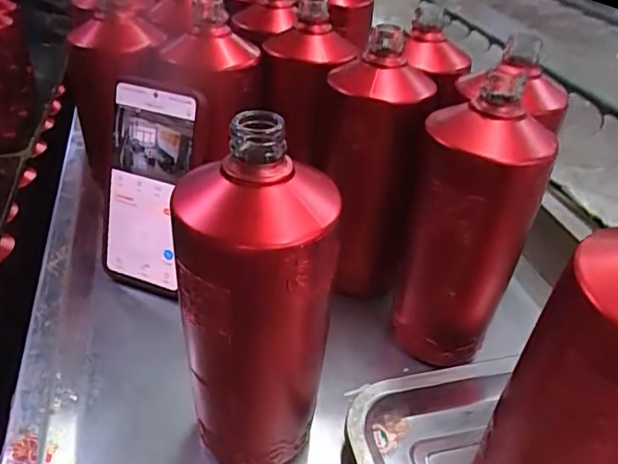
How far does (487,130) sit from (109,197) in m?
0.29

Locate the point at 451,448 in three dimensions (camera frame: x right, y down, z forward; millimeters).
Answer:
(93, 141, 372)

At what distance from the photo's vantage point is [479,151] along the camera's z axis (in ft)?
1.14

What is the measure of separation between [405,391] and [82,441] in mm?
212

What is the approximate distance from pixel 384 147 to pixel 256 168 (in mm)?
190

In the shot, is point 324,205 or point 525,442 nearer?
point 324,205

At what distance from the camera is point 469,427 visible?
384 millimetres

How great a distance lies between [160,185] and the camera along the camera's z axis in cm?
44.9

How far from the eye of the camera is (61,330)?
43.2 centimetres

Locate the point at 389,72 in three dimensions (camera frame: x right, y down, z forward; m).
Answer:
(0.059, -0.117, 0.418)

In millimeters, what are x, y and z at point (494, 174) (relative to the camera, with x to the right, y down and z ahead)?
(110, -35, 340)

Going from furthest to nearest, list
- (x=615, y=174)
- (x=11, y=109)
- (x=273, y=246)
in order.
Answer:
1. (x=11, y=109)
2. (x=615, y=174)
3. (x=273, y=246)

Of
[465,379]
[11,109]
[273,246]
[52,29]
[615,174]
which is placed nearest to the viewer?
[273,246]

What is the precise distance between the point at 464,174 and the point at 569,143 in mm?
437

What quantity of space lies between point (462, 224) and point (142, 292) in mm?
270

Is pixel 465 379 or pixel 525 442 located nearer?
pixel 525 442

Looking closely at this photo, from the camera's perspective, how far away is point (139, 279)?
0.48 m

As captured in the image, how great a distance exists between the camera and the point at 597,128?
753 mm

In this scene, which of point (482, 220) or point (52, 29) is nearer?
point (482, 220)

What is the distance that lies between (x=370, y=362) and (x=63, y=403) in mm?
248

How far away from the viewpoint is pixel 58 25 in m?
1.23

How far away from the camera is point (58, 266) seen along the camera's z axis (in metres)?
0.50

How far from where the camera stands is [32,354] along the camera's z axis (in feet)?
1.34
